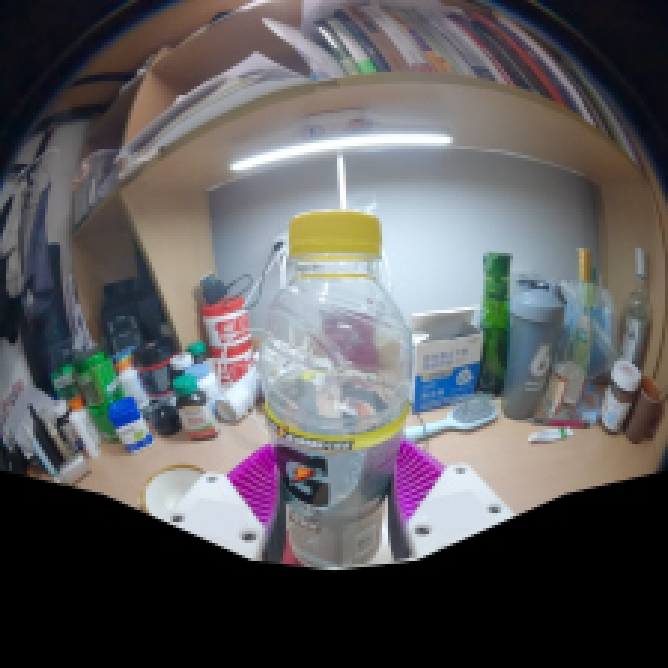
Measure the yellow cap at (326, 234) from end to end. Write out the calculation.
Physical size ≈ 3.2 cm
Edges: (290, 234), (380, 234)
Apparent size = 380 - 290 = 90 px
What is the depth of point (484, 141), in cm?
29.8
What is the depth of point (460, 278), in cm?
56.3
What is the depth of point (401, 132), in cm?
29.0
